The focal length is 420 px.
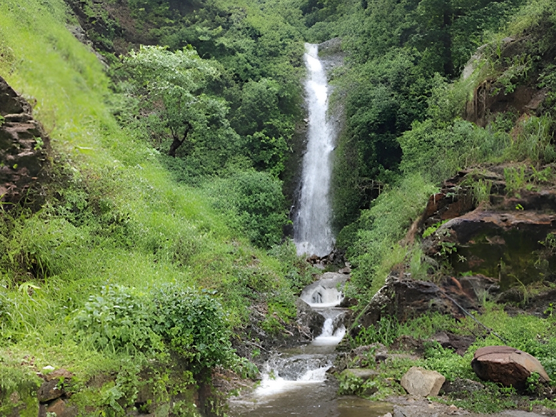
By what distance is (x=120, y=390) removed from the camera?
179 inches

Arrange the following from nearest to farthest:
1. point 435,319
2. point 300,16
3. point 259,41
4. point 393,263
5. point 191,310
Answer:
point 191,310 → point 435,319 → point 393,263 → point 259,41 → point 300,16

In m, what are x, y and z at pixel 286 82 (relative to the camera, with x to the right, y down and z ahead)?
(0.44, -6.25, 20.69)

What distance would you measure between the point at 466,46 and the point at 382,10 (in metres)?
6.63

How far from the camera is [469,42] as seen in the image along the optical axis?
15633 mm

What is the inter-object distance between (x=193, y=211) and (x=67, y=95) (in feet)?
23.3

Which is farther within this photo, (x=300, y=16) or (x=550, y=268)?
(x=300, y=16)

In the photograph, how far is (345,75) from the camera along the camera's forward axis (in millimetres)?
20568

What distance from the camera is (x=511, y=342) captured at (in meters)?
7.33

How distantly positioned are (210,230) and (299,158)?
26.6 ft

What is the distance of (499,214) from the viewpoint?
9.26 meters

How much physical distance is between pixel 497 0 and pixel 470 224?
1171 centimetres

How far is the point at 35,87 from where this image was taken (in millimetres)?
7100

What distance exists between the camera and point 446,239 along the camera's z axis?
9.28m

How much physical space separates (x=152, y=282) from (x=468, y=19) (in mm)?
15094

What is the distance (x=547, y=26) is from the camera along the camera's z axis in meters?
10.9

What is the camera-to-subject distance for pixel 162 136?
648 inches

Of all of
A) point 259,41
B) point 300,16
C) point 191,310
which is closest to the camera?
point 191,310

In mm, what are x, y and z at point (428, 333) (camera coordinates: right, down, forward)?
(2927, 2446, 8173)

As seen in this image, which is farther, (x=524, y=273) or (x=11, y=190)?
(x=524, y=273)

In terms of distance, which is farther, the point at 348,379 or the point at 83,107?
the point at 348,379

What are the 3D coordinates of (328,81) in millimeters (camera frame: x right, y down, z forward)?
(2756, -6896, 22765)

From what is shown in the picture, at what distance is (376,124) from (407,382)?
37.9ft
